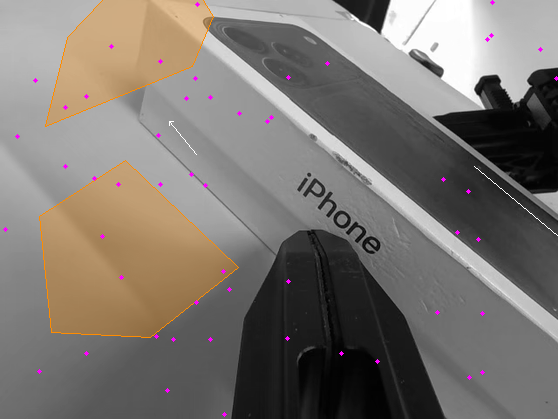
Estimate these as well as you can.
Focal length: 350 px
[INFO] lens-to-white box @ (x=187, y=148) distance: 13 cm
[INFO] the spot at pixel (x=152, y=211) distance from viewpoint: 11 cm
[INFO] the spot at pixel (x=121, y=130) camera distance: 13 cm
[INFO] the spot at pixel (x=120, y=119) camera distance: 14 cm
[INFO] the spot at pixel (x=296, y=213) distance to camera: 10 cm
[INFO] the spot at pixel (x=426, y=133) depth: 15 cm
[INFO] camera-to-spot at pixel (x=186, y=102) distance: 11 cm
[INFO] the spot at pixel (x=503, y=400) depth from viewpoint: 8 cm
